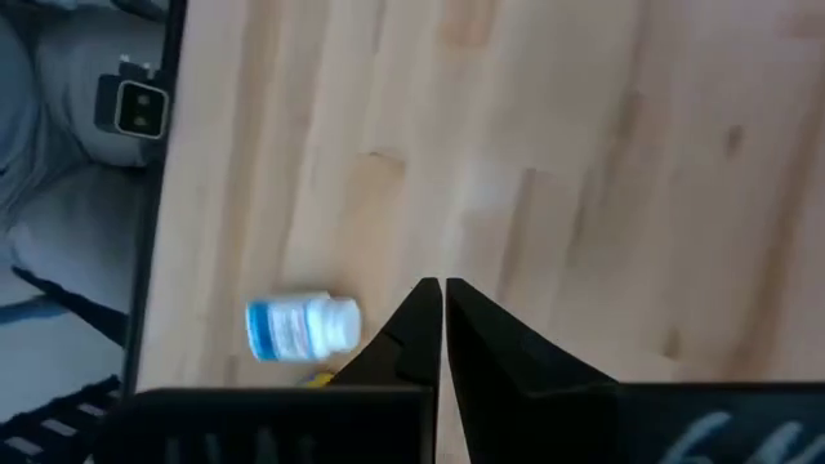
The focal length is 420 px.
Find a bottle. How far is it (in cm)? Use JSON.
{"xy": [302, 326], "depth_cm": 32.2}
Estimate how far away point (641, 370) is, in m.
0.30
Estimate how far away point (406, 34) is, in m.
0.33
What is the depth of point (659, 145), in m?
0.29
